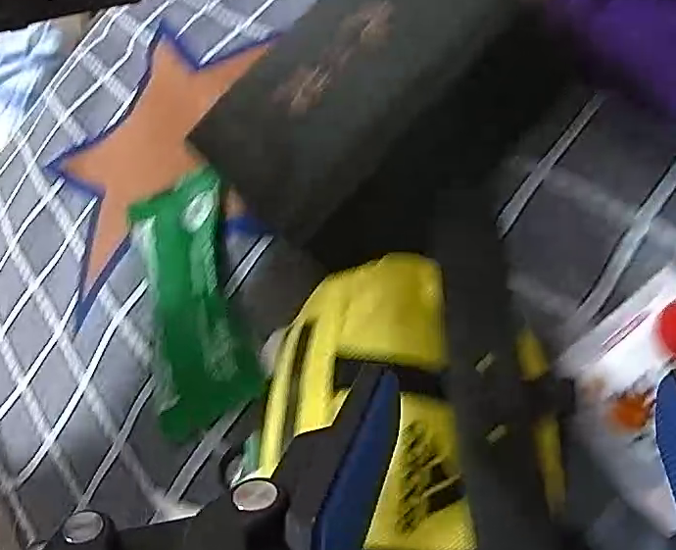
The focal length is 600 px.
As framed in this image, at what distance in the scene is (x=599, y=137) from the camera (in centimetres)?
20.1

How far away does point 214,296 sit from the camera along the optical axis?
255mm

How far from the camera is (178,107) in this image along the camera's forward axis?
323mm

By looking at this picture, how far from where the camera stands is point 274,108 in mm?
192

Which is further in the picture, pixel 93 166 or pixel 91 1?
pixel 93 166

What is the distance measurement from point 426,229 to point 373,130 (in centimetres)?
4.9

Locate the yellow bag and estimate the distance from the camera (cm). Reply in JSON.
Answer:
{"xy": [407, 492], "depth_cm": 13.5}

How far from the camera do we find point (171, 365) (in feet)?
0.803

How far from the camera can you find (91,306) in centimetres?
29.4

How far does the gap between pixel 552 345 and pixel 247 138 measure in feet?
0.390

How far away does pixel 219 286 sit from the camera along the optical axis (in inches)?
10.15

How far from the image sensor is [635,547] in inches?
5.81

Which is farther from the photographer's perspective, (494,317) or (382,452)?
(494,317)

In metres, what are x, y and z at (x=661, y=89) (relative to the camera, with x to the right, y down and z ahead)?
(0.103, -0.061, 0.168)

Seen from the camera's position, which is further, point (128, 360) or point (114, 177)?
point (114, 177)

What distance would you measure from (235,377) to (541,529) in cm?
13.9

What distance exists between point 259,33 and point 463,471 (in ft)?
0.885

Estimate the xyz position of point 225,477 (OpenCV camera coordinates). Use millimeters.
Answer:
(-46, 76, 219)
